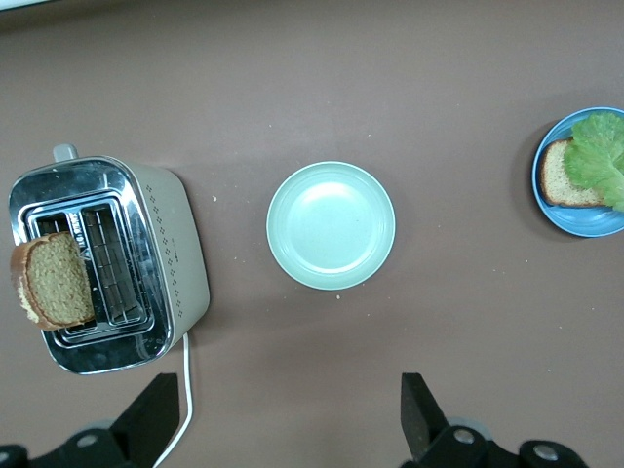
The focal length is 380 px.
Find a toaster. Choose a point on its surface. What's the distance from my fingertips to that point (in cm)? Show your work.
Where the fingertips would meet: pixel (291, 380), depth: about 16.4 cm
Toaster: pixel (127, 214), depth: about 42.1 cm
Ahead = object depth - fingertip depth = 42.1 - 16.4 = 25.7 cm
Right of the fingertips: about -20.0 cm
Down from the fingertips: about -8.9 cm
Straight-line distance = sqrt(ahead^2 + right^2 + down^2) = sqrt(25.7^2 + (-20.0)^2 + (-8.9)^2) = 33.8 cm
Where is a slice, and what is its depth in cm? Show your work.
Position in the image: (49, 273)
Edge pixels: (39, 238), (61, 326)
Apparent span = sqrt((61 - 39)^2 + (326 - 238)^2) = 91 px
Real span: about 9.8 cm
Depth = focal length * real span / apparent span = 380 * 9.8 / 91 = 40.9 cm
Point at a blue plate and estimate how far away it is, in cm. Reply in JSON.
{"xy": [601, 221], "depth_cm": 59.7}
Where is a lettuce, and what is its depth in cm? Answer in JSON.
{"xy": [595, 151], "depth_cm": 55.6}
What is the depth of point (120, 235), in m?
0.422
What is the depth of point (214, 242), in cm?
60.8
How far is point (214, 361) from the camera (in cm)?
62.7
